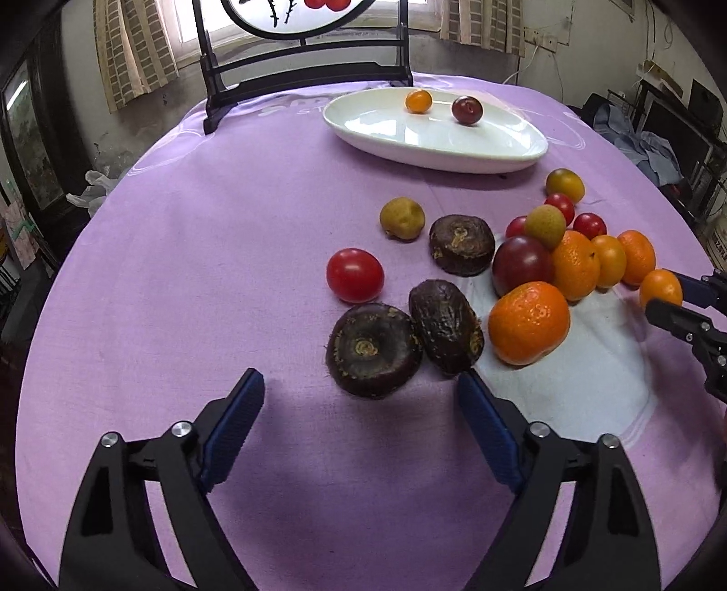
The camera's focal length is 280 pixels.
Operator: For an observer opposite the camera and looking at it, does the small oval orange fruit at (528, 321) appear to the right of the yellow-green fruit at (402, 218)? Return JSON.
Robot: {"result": "no"}
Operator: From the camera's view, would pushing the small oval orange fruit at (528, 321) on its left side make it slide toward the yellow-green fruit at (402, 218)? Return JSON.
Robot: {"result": "no"}
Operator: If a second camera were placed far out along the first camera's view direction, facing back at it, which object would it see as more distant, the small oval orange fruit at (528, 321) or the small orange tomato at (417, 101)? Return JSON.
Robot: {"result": "the small oval orange fruit"}
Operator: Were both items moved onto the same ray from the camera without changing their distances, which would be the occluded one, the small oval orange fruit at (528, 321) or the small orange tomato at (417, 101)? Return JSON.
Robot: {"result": "the small orange tomato"}
